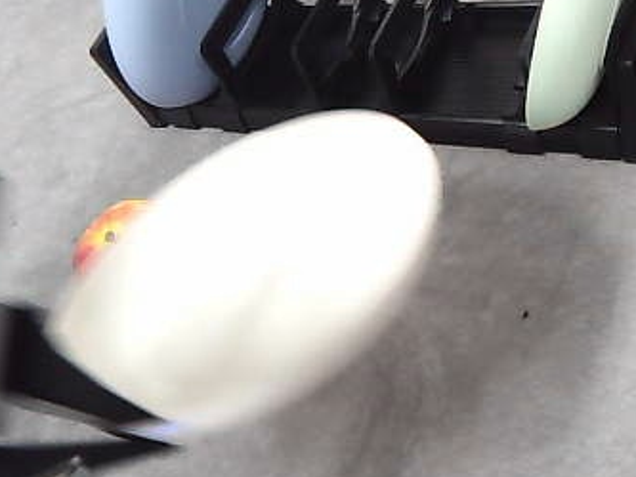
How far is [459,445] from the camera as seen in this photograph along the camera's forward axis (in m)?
0.43

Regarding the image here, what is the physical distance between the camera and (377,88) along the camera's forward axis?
603 mm

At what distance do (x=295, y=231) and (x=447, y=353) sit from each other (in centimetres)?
12.8

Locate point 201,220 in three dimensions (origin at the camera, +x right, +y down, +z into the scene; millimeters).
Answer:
(-55, -8, 419)

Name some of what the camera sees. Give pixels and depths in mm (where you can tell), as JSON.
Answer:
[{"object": "apple", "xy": [107, 229]}, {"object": "rack", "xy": [449, 52], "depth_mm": 594}]

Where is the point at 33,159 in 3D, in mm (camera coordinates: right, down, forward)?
(-233, -64, 753)

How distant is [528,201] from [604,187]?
45mm

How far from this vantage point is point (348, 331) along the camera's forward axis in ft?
1.14

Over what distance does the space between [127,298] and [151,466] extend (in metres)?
0.15

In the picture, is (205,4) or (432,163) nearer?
(432,163)

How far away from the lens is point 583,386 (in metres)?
0.42

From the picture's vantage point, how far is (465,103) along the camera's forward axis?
0.56m

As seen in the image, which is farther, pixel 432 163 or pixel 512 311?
pixel 512 311

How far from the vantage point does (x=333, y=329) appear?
0.35 m

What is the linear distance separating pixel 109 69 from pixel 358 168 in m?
0.33

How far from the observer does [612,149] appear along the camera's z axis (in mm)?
487

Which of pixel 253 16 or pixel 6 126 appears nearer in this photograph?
pixel 253 16

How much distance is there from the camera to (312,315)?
0.36 metres
